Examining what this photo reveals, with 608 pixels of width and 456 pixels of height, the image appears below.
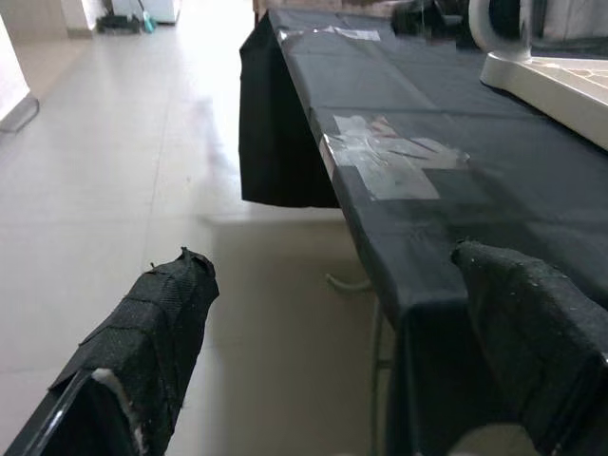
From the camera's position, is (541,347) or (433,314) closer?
(541,347)

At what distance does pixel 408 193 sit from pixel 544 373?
8.77 inches

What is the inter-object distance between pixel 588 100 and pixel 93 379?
0.502 metres

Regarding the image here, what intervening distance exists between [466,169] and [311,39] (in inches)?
15.87

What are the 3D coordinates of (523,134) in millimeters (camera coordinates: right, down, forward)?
(226, -97, 397)

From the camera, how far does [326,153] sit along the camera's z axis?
33.6cm

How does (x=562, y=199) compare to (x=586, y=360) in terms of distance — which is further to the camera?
(x=562, y=199)

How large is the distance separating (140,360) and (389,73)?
52.3 cm

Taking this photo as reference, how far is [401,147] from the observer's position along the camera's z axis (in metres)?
0.343

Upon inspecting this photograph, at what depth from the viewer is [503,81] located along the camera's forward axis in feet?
1.651

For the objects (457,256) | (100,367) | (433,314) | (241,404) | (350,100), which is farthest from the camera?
(241,404)

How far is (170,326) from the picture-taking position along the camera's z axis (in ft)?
0.246

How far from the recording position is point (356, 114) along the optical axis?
0.396 m

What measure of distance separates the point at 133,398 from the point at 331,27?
2.423ft

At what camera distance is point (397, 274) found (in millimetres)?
213

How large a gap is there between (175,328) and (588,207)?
1.065 ft

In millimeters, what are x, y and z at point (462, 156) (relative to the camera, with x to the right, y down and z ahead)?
(139, -64, 341)

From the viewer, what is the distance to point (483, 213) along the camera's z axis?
270 mm

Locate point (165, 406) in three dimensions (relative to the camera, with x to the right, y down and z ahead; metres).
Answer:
(-0.027, 0.035, 0.074)

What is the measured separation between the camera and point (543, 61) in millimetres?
500

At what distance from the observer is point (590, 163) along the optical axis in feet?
1.170

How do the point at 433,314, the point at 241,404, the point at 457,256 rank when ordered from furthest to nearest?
the point at 241,404
the point at 433,314
the point at 457,256

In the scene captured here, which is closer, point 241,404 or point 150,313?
point 150,313
